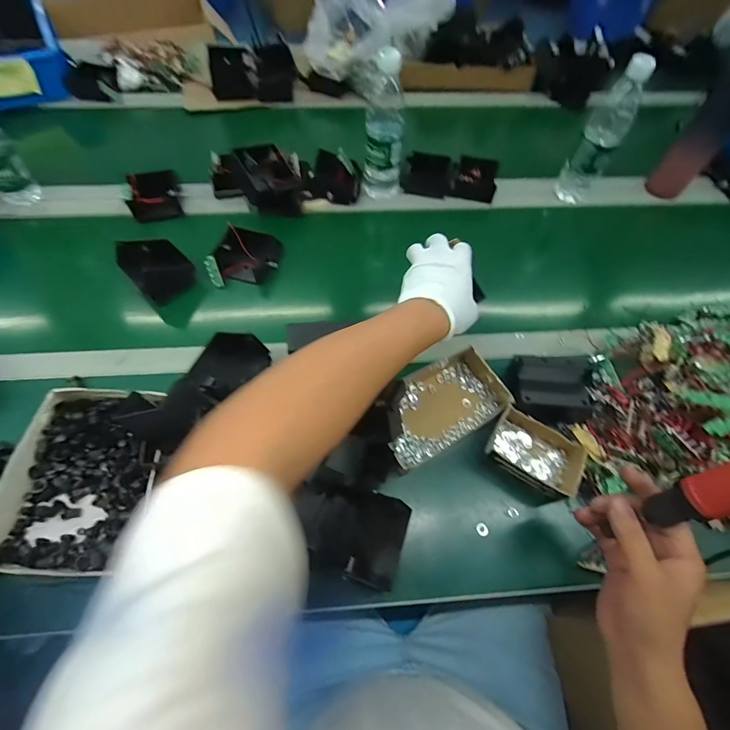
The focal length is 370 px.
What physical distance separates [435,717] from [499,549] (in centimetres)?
17.2

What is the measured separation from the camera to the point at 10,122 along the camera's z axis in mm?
801

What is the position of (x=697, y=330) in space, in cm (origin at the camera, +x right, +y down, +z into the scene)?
(47.8, -4.9, 53.5)

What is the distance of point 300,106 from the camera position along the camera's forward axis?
0.880 m

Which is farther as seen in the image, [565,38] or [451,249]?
[565,38]

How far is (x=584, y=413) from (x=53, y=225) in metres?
1.057

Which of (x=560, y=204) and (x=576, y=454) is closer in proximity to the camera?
(x=576, y=454)

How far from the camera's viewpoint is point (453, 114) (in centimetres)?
97.3

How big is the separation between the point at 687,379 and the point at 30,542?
0.815 metres

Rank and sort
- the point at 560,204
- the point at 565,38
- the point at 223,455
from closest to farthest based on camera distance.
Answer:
the point at 223,455
the point at 560,204
the point at 565,38

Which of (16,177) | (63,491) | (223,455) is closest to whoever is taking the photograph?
(223,455)

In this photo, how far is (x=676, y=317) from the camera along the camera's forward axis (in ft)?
1.924

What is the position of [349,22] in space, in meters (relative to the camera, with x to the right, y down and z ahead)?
(-0.037, -0.792, 0.859)

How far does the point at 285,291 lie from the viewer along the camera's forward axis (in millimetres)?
870

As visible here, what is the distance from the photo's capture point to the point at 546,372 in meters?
0.478

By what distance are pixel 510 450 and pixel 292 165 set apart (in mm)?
597

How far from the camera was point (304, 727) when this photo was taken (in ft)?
1.156

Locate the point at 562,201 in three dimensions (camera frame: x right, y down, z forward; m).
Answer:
(0.400, -0.332, 0.754)

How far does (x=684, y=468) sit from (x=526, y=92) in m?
0.922

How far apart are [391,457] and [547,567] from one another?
221mm

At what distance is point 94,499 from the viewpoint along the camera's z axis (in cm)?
43.7

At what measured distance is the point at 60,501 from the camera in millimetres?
434

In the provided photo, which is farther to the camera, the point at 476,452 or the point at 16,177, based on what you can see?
the point at 16,177
